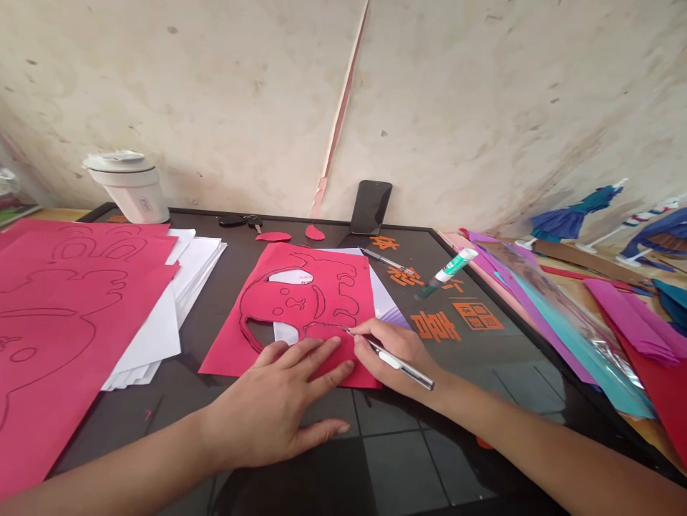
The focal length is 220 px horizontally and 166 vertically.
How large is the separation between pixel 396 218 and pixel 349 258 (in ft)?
0.767

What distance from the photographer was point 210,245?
0.393 meters

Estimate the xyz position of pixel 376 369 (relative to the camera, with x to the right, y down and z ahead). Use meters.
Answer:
(0.034, 0.156, 0.242)

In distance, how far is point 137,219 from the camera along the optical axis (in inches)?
15.47

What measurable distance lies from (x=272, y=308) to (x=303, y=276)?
94 millimetres

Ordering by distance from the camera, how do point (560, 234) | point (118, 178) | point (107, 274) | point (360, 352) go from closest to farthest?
1. point (360, 352)
2. point (107, 274)
3. point (118, 178)
4. point (560, 234)

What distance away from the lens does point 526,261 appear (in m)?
0.601

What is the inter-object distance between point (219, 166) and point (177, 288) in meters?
0.316

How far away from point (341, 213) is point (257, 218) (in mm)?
207

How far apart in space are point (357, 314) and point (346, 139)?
1.360ft

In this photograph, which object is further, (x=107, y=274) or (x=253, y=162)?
(x=253, y=162)

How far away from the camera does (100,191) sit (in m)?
0.415

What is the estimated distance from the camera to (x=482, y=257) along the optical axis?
1.867ft

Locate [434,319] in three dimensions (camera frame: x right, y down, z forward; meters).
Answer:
(0.147, 0.133, 0.379)

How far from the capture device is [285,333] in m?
0.290

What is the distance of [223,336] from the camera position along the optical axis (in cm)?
27.1

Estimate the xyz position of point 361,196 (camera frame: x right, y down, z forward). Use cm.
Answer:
(3.9, -18.2, 50.5)

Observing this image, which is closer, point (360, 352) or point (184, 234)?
point (360, 352)

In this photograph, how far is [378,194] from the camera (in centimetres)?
50.8

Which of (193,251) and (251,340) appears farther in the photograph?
(193,251)

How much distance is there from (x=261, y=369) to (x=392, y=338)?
0.146m

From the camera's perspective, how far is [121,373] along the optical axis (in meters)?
0.210

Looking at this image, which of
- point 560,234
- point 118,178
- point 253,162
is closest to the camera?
point 118,178
